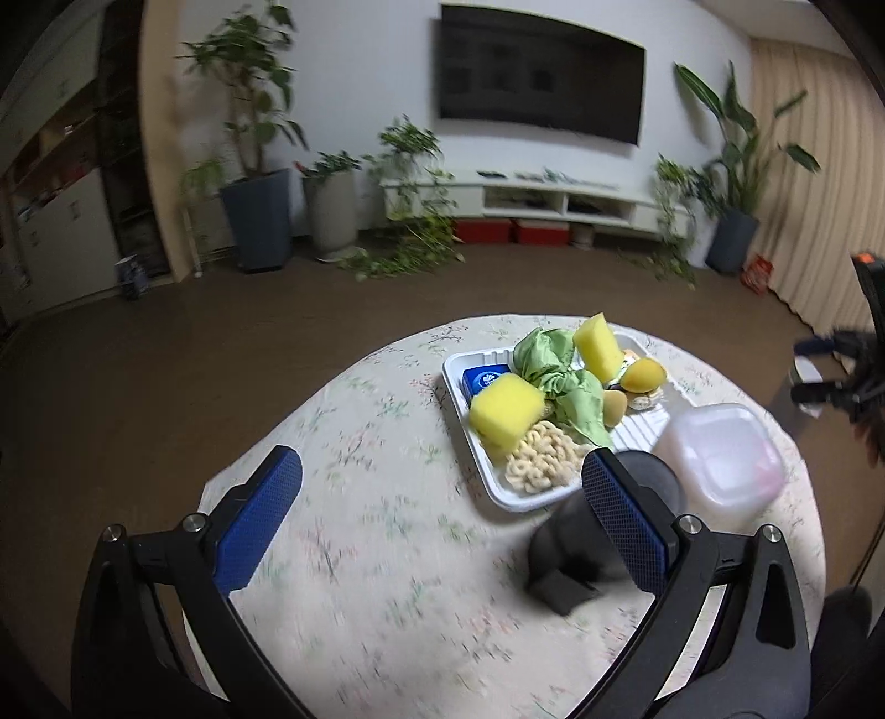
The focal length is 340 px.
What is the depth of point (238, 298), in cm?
148.9
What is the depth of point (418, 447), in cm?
31.9
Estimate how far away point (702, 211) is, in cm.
168.0
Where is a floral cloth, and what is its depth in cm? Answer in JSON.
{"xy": [385, 600], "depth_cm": 20.3}
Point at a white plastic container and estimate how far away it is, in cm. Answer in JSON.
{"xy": [723, 458], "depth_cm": 16.0}
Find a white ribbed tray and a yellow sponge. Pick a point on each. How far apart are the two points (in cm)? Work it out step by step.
White ribbed tray: at (640, 430), depth ~ 32.8 cm
Yellow sponge: at (505, 410), depth ~ 28.6 cm
Offset across the image ~ 17.3 cm
Depth offset = 32.8 - 28.6 = 4.2 cm
Distance = sqrt(offset across the image**2 + depth offset**2) = sqrt(17.3**2 + 4.2**2) = 17.8 cm
